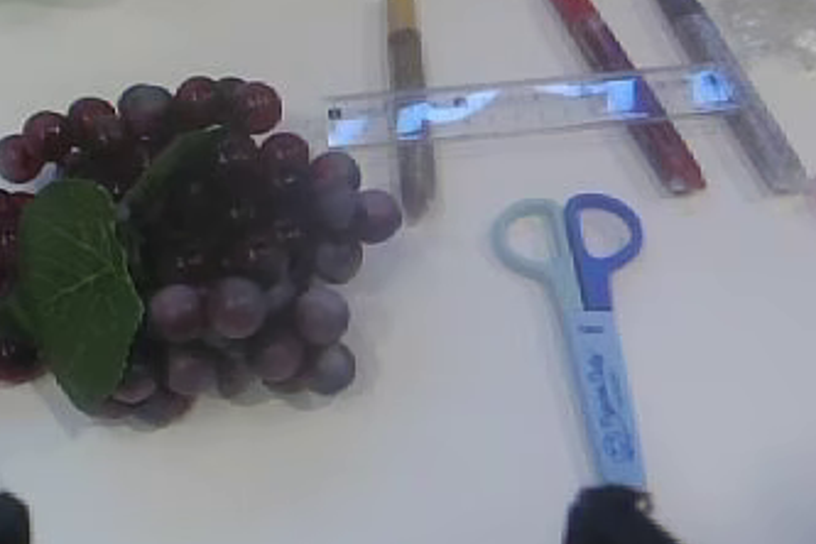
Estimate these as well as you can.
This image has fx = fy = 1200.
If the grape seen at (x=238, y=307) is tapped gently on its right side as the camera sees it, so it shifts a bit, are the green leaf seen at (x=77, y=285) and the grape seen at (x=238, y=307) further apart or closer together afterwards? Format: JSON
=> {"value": "closer together"}
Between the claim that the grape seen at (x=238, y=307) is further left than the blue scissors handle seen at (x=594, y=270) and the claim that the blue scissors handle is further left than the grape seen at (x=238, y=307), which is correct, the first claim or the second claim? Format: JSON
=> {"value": "the first claim"}
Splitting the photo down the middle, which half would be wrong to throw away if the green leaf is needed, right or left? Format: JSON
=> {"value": "left"}
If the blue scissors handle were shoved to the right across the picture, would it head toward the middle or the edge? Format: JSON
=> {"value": "the edge"}
